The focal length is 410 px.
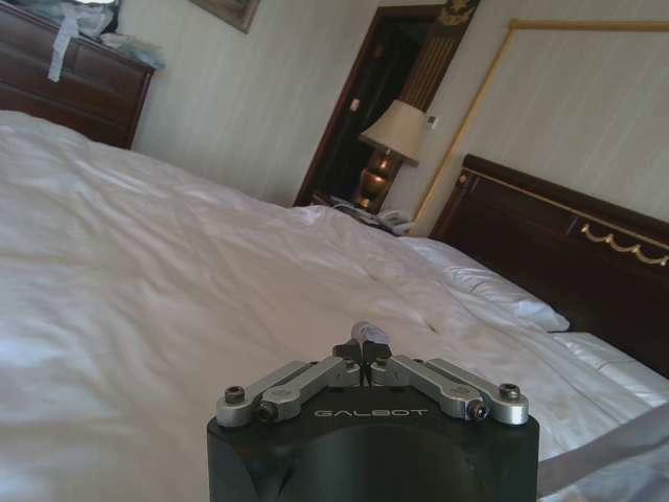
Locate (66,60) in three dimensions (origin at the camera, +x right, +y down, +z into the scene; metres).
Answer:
(-1.565, -1.137, 2.361)

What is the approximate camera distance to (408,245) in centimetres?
204.9

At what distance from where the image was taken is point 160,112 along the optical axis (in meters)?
3.154

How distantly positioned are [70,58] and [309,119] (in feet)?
6.288

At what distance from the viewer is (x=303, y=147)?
386.6cm

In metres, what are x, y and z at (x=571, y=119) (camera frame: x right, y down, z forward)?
(1.184, -0.690, 2.061)

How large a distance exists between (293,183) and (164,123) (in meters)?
1.252

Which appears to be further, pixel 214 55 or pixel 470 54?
pixel 214 55

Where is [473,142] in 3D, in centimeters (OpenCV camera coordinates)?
(83.3, -69.4, 250.6)

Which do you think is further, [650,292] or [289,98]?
[289,98]

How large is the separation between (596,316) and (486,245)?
65.4 cm

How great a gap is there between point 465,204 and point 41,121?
2.030 meters

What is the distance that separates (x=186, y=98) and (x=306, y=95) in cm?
103.6

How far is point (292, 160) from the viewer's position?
12.685 ft

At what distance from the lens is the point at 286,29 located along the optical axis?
3.333m

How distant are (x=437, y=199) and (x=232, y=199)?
154.5cm

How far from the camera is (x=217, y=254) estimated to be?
0.927m

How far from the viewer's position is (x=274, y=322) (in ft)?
2.473

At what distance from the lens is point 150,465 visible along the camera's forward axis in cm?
38.8

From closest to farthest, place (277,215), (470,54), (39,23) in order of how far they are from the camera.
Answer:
(277,215)
(39,23)
(470,54)

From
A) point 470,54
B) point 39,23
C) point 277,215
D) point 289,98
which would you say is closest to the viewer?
point 277,215

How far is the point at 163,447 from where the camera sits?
0.414m

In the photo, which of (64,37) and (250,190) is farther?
(250,190)
